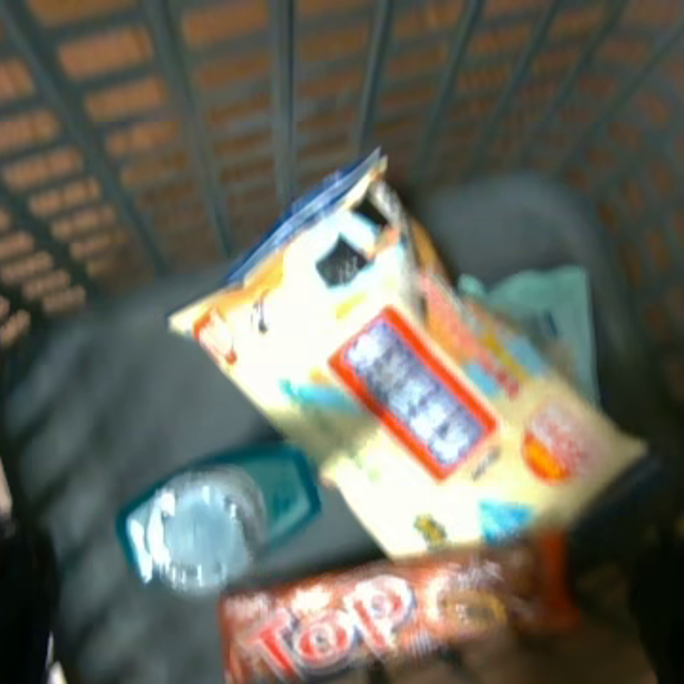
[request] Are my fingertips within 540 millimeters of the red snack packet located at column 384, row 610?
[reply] Yes.
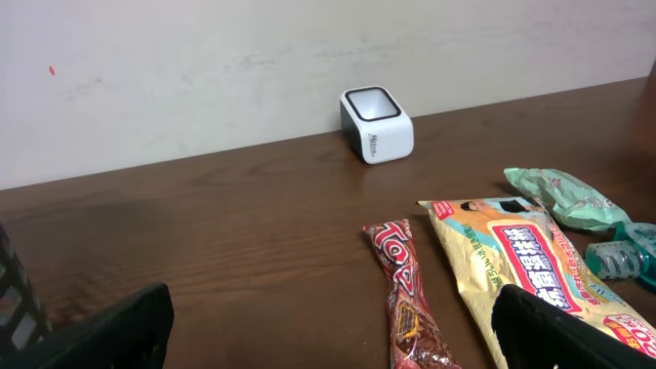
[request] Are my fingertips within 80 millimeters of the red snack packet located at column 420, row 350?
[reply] No.
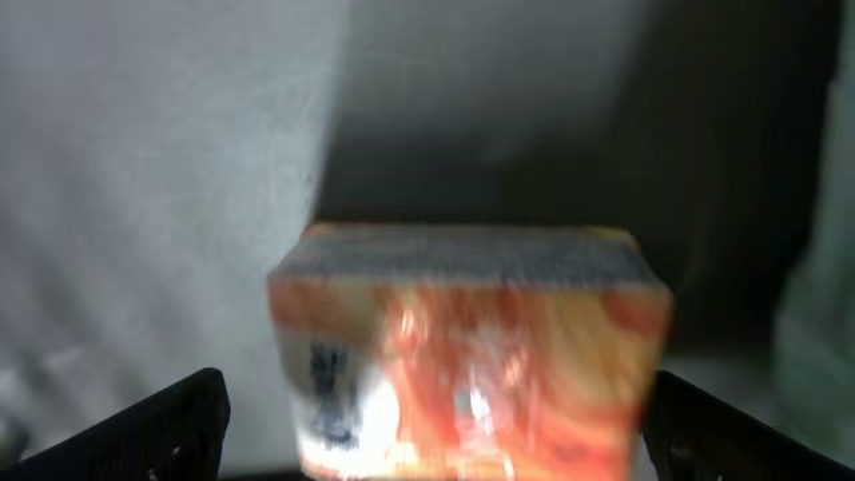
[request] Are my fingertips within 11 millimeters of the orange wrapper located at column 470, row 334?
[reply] No.
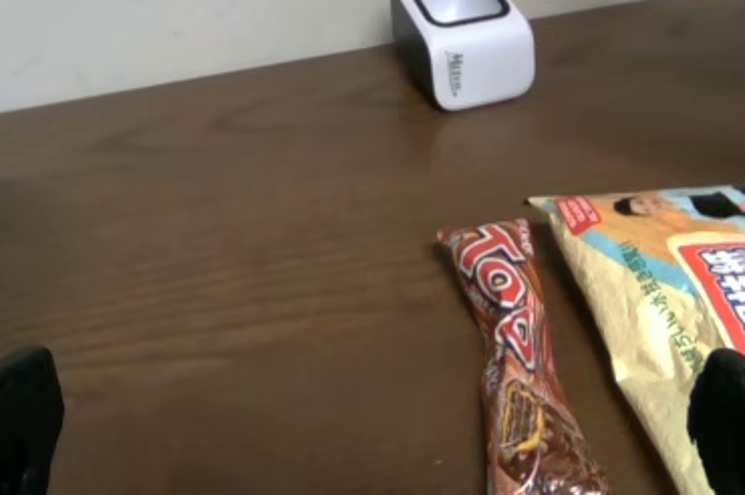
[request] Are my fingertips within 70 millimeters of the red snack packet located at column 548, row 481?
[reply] No.
